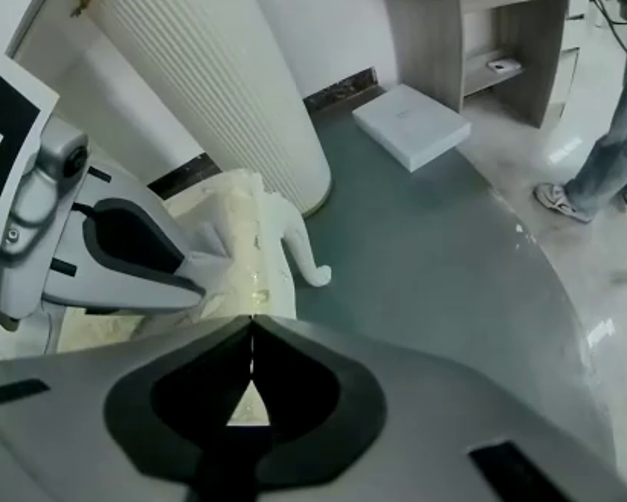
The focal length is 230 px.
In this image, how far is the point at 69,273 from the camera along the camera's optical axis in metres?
0.073

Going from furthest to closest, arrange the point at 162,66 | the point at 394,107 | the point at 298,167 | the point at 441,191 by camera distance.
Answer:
1. the point at 394,107
2. the point at 441,191
3. the point at 298,167
4. the point at 162,66

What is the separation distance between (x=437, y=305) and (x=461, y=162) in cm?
41.3

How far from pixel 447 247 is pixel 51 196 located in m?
0.652

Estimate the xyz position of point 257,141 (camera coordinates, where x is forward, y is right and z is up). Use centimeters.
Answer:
(43.6, -11.2, 23.0)

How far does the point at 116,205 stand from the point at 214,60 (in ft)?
1.071

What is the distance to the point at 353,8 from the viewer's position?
0.570m

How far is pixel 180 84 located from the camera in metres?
0.282

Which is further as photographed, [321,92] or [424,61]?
[321,92]

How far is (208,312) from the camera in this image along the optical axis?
0.531 ft

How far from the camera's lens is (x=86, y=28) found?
278 mm

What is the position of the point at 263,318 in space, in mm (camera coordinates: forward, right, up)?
(108, -22, -32)

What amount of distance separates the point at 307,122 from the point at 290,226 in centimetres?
31.2

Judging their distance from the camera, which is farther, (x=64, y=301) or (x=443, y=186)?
(x=443, y=186)

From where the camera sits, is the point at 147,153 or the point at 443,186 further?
the point at 147,153

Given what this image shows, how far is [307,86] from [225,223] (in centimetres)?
86.5

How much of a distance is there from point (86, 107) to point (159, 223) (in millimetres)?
976

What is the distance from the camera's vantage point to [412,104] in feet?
2.247

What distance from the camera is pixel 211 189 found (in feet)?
0.738

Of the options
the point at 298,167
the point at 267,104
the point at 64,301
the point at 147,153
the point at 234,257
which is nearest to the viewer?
the point at 64,301

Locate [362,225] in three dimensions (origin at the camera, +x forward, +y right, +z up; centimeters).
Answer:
(63.2, 13.1, 6.7)

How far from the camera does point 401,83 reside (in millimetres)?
865

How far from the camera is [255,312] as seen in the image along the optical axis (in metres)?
0.166
